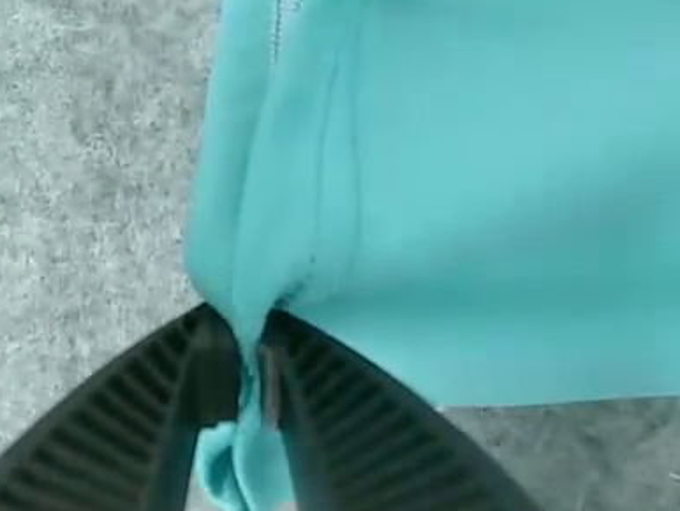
**Question:** depth of the teal cotton shirt at (554,138)
**Answer:** Approx. 0.189 m.

**Question:** distance from the surface at (62,346) to the teal cotton shirt at (554,138)?
**Answer:** Approx. 0.153 m.

**Question:** How far off is the surface at (657,483) from the surface at (406,236)?
**Answer:** Approx. 0.133 m.

**Question:** Can you tell how far the surface at (583,7) is from the camera?
**Answer:** Approx. 0.186 m.

